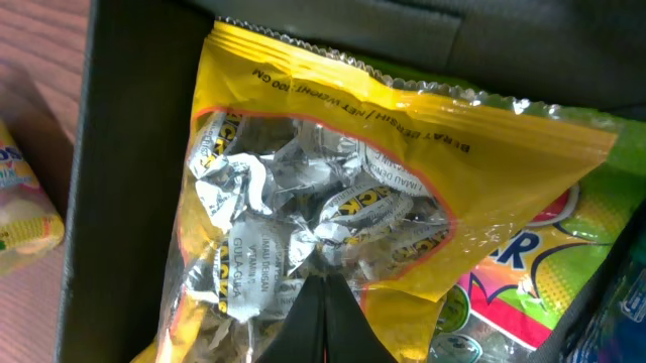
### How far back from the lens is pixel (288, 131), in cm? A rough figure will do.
10 cm

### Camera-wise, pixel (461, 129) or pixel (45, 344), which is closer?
pixel (461, 129)

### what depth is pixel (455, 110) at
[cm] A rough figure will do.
9 cm

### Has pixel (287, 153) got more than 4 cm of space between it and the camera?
yes

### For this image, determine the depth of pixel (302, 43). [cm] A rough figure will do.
10 cm

